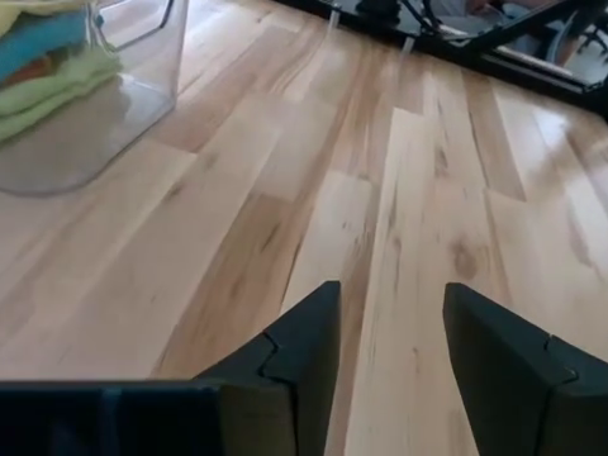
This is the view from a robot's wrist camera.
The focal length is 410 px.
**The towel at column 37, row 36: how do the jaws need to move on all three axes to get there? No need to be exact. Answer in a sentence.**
Head 0.21m left, 0.08m up and 0.18m forward.

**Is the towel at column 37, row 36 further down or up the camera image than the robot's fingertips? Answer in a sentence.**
The towel at column 37, row 36 is further up in the camera image.

